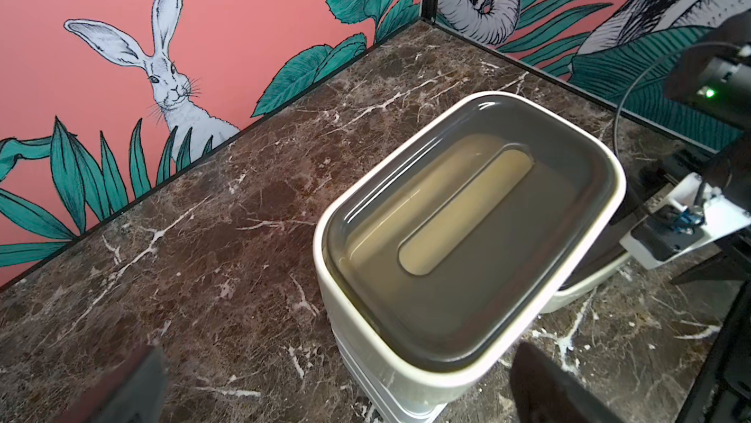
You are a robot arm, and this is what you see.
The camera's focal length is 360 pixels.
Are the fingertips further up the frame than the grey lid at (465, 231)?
No.
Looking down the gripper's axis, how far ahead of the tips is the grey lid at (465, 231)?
The forward offset of the grey lid at (465, 231) from the gripper's fingertips along the approach axis is 11.0 cm.
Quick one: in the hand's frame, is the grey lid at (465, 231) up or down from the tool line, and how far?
The up/down move of the end effector in its own frame that lines it up with the grey lid at (465, 231) is 4.4 cm down.
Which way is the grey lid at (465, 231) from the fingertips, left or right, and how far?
Seen from the wrist camera, the grey lid at (465, 231) is offset from the fingertips by 7.9 cm right.
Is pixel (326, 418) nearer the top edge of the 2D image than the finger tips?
No.
